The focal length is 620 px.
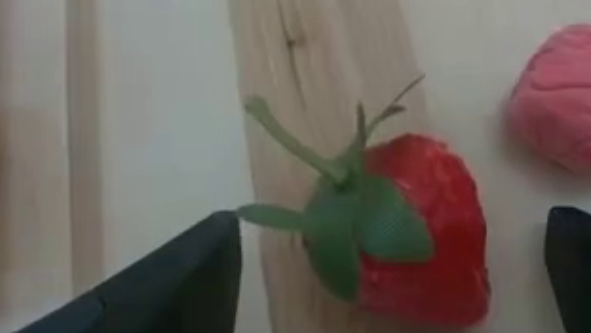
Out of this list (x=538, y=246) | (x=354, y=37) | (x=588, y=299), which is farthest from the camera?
(x=354, y=37)

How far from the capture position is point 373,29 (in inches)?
5.27

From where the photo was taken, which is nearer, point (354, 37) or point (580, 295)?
point (580, 295)

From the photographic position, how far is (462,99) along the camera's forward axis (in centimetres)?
12.5

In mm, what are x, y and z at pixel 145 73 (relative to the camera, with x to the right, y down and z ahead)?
(-35, -22, 148)

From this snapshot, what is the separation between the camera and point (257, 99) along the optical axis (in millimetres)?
138

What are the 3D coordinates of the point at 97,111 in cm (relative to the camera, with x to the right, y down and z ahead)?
(-4.6, -1.3, 14.9)

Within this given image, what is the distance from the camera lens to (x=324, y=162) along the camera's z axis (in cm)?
12.8

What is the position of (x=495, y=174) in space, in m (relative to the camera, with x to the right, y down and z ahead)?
(0.039, 0.001, 0.119)

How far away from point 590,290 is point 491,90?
0.048 m

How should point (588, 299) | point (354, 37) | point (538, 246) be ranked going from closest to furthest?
point (588, 299) < point (538, 246) < point (354, 37)

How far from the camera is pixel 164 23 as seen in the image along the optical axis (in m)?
0.150

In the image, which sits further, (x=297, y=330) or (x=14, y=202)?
(x=14, y=202)

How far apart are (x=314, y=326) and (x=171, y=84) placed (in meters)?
0.064

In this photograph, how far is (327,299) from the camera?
0.124 metres

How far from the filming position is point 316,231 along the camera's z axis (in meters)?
0.097

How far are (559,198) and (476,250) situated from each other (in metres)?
0.028

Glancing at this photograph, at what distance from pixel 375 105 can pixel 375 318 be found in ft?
0.141

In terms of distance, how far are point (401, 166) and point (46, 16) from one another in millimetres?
110

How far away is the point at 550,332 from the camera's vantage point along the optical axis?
0.111 m

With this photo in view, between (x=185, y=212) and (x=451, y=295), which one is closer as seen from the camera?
(x=451, y=295)

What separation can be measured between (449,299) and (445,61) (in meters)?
0.052

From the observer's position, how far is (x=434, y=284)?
0.098m
